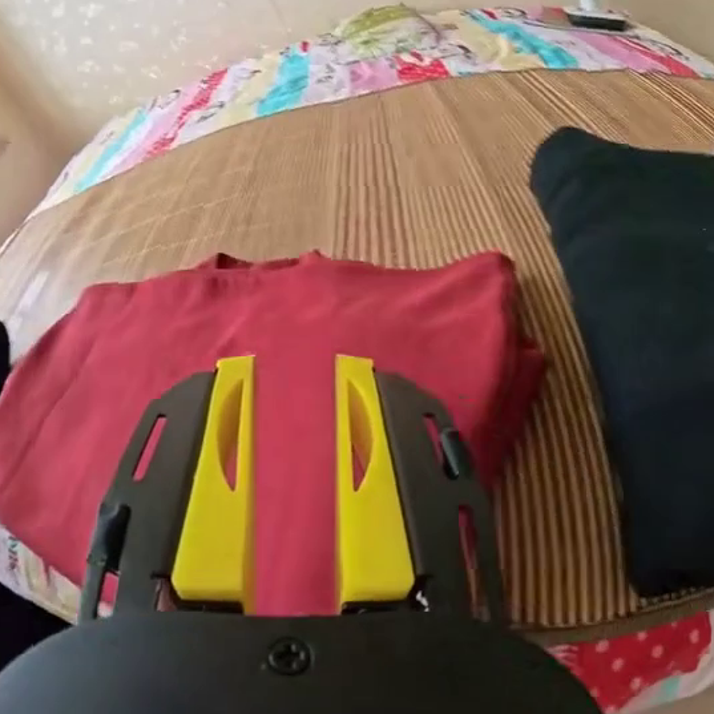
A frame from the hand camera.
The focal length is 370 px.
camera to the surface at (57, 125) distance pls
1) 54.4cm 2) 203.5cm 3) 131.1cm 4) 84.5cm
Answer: 3
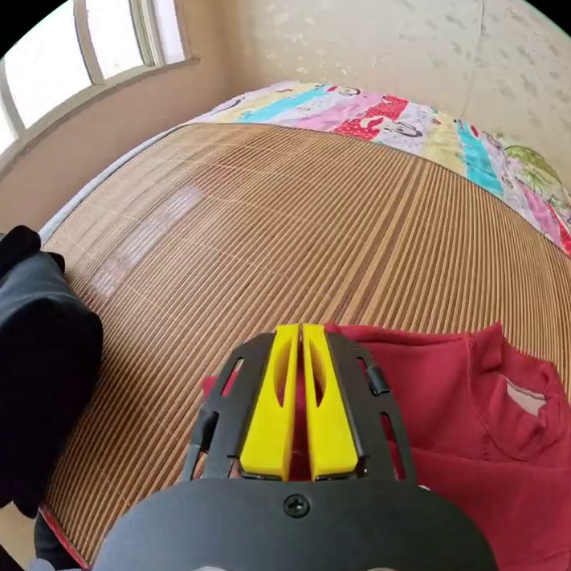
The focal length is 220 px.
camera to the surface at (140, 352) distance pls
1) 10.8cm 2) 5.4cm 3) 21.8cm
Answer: 3
